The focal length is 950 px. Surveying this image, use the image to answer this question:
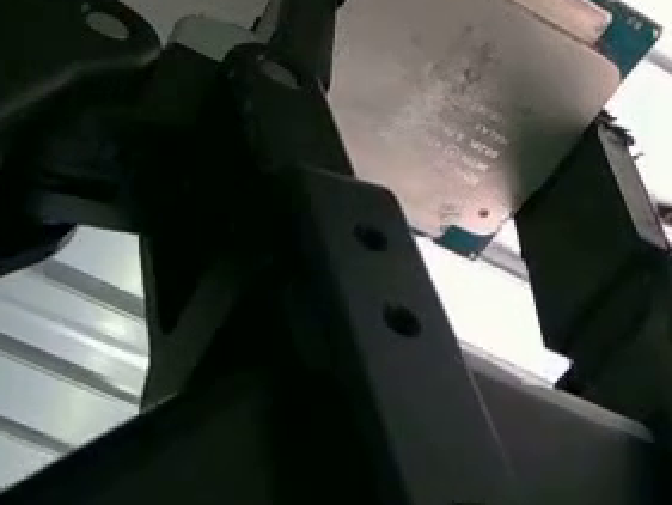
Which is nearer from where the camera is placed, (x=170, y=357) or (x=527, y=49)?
(x=170, y=357)

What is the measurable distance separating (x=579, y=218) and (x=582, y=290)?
0.039ft

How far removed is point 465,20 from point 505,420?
67mm

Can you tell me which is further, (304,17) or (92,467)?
(304,17)

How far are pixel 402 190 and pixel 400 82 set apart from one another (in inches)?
0.78

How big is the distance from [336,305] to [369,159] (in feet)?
0.240

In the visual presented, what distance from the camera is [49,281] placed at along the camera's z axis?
307 millimetres

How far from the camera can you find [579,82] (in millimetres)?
136

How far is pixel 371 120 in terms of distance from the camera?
0.468 ft

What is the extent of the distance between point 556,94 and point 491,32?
0.014 metres

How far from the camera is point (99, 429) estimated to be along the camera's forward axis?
1.144ft

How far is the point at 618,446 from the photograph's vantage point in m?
0.089

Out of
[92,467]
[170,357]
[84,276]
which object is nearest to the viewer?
[92,467]

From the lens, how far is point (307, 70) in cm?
11.1

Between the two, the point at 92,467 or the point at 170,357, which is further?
the point at 170,357

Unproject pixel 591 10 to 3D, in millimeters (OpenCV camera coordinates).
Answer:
(37, -35, 132)

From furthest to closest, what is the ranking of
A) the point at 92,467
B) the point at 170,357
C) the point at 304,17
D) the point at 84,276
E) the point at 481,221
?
the point at 84,276
the point at 481,221
the point at 304,17
the point at 170,357
the point at 92,467

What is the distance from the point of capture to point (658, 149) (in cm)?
25.7

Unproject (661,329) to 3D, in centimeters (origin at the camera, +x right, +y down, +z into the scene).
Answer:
(3.8, 0.9, 11.0)

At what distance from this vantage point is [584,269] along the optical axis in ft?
0.435

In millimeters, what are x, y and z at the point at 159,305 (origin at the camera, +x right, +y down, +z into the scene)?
(-19, 5, 104)

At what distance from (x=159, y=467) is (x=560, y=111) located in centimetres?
9.1

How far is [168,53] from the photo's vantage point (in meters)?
0.113
